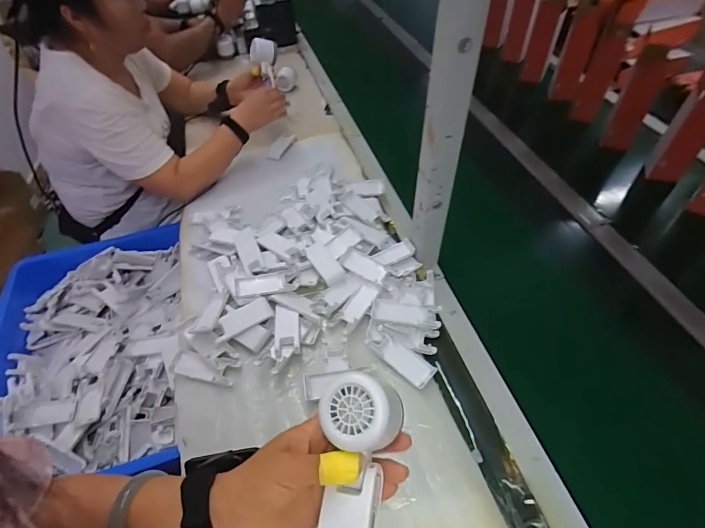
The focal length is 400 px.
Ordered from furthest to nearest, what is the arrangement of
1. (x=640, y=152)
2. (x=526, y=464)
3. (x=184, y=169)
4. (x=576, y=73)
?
(x=576, y=73)
(x=640, y=152)
(x=184, y=169)
(x=526, y=464)

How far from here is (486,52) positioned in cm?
131.8

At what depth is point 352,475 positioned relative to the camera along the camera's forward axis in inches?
11.49

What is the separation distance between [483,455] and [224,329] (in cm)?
40.0

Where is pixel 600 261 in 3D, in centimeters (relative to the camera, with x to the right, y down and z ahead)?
(46.5, -0.5, 78.8)

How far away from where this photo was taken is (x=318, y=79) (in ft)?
3.88

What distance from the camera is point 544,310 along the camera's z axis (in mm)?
774

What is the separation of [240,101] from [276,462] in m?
0.90

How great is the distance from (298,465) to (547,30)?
1.26 meters

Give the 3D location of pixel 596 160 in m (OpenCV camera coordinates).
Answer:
(0.587, -0.253, 1.013)

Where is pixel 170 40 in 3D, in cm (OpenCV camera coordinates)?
(-57.0, -69.5, 119.6)

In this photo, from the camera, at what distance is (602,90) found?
104.2 cm

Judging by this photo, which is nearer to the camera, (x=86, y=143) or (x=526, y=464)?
(x=526, y=464)

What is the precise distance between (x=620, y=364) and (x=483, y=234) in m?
0.33

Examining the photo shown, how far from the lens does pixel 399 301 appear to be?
644 millimetres

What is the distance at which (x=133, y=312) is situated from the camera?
811 millimetres

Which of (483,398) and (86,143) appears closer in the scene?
(483,398)

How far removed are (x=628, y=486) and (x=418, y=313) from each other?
46.0 centimetres

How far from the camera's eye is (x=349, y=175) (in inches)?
34.68

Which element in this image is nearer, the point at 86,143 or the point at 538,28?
the point at 86,143

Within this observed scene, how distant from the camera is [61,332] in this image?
76.6 cm

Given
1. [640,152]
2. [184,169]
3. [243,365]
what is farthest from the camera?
[640,152]

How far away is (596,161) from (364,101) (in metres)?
0.86
